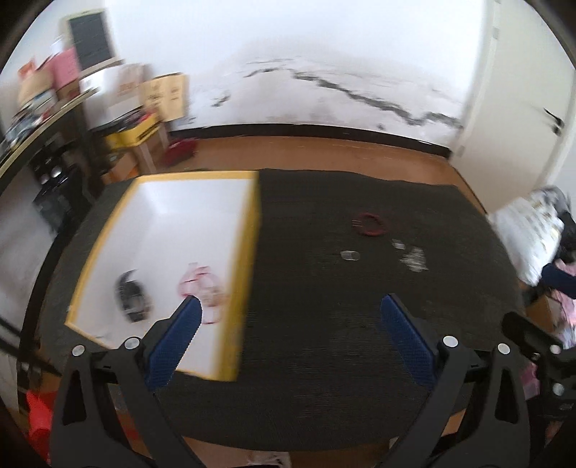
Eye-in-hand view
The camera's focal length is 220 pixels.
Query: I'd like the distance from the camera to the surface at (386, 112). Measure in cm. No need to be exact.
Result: 138 centimetres
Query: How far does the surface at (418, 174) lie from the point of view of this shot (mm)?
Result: 1369 millimetres
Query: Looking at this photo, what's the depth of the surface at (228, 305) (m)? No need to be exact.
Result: 0.23 metres
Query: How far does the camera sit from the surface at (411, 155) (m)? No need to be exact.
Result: 1.53 metres
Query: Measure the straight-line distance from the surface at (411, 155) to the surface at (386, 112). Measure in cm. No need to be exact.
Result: 41 centimetres
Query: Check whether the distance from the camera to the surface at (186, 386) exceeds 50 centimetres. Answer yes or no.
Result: no
